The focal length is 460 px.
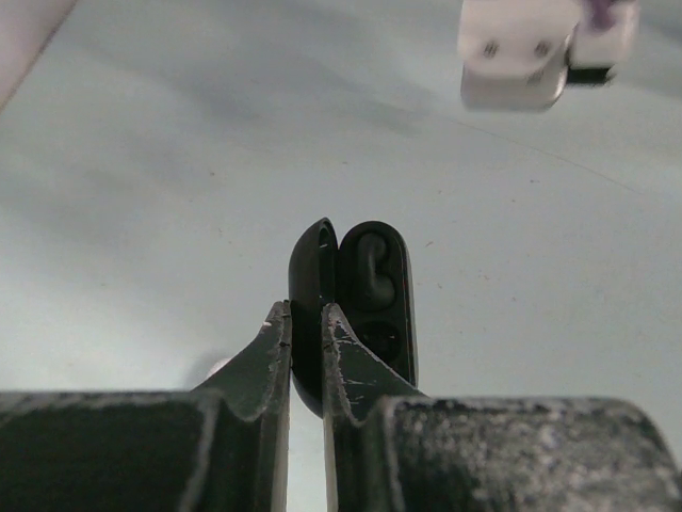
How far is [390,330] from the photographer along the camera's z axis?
5.96 inches

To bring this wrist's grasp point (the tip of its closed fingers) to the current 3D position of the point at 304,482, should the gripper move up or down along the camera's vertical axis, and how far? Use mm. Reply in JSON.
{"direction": "down", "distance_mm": 164}

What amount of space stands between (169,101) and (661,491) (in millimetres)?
496

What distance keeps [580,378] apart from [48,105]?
0.57 meters

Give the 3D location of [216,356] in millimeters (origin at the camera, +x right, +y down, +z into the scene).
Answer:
(-109, 88, 394)

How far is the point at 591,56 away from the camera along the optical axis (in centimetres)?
18.5

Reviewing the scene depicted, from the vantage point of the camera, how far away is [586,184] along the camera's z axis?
412mm

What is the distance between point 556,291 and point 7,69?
0.58 m

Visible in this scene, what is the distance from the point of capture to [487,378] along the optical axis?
379mm

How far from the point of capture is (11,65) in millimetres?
460

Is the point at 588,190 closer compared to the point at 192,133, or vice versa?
the point at 588,190

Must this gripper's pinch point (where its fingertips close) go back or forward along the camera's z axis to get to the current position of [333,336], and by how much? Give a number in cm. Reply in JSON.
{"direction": "back", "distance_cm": 3.6}

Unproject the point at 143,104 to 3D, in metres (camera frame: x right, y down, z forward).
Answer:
(-0.202, -0.155, 0.455)

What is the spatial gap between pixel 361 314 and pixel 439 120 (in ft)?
1.08

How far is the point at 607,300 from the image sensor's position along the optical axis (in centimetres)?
38.9

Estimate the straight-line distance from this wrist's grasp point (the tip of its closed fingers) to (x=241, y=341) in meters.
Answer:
0.27

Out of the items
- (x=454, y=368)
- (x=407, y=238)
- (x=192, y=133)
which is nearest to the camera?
(x=454, y=368)

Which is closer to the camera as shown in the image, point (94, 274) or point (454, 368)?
point (454, 368)

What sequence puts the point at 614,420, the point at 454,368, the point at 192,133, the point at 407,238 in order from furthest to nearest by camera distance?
1. the point at 192,133
2. the point at 407,238
3. the point at 454,368
4. the point at 614,420

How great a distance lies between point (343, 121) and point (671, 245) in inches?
11.90

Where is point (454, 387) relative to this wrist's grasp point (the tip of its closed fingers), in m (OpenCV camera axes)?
(0.102, 0.088, 0.230)

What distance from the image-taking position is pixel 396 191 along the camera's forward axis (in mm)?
419

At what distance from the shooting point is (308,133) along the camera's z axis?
0.44 meters

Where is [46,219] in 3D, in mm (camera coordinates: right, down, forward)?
(-290, -36, 432)

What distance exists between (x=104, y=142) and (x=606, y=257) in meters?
0.48

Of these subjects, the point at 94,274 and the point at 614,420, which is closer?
the point at 614,420

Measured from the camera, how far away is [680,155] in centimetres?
41.3
